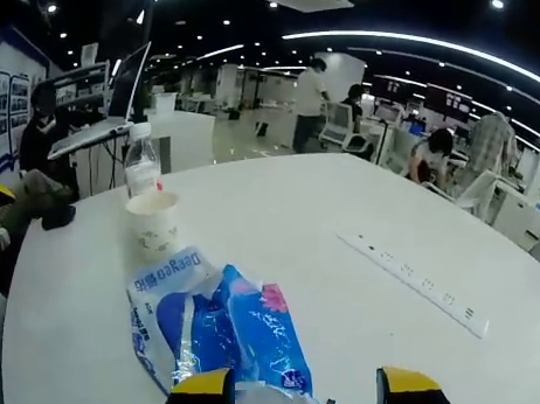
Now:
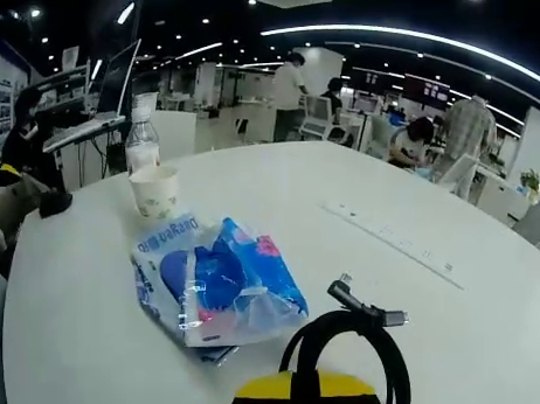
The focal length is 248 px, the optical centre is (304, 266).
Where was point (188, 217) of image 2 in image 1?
[190, 252]
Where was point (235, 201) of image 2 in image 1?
[244, 228]
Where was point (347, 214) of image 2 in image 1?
[365, 247]
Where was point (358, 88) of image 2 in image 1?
[379, 95]
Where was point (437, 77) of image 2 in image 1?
[459, 87]
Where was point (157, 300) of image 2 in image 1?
[152, 351]
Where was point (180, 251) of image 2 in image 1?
[179, 294]
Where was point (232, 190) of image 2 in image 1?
[241, 214]
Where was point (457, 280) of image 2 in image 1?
[476, 328]
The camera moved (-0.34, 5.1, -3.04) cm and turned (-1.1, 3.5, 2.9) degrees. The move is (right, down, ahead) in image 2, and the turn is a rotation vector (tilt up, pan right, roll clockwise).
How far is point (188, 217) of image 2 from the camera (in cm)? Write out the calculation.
In image 1: (190, 252)
Lens distortion: too large to triangulate
Estimated depth: about 30.6 cm
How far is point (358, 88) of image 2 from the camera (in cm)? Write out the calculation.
In image 1: (379, 95)
Lens distortion: too large to triangulate
Estimated depth: about 285.3 cm
